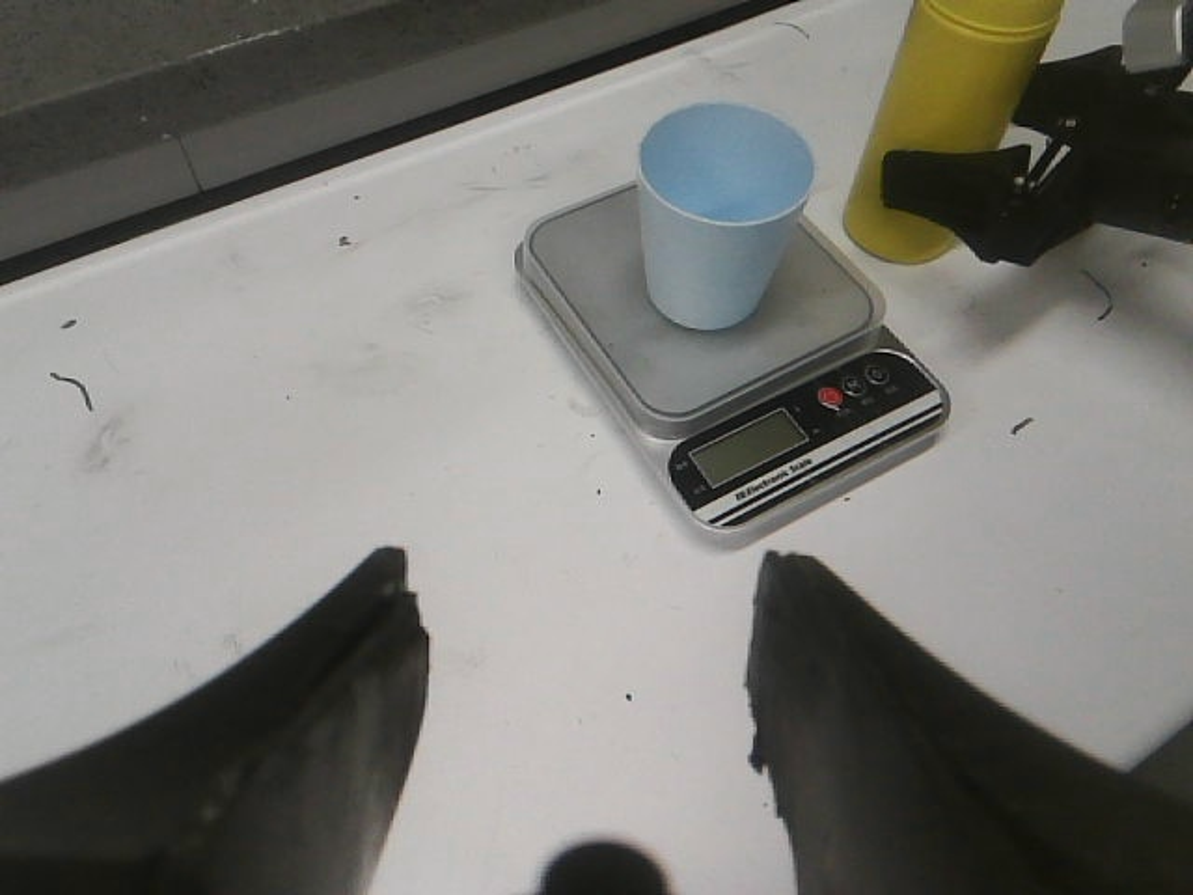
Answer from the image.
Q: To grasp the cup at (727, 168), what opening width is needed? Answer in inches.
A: ~2.6 in
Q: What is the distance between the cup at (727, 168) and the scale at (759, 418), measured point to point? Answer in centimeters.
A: ~11.6 cm
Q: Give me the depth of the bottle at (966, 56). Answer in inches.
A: ~16.2 in
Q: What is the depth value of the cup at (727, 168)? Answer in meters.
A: ~0.419 m
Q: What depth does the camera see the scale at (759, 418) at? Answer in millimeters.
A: ~428 mm
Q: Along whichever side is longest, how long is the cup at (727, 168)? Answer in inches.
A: ~3.9 in
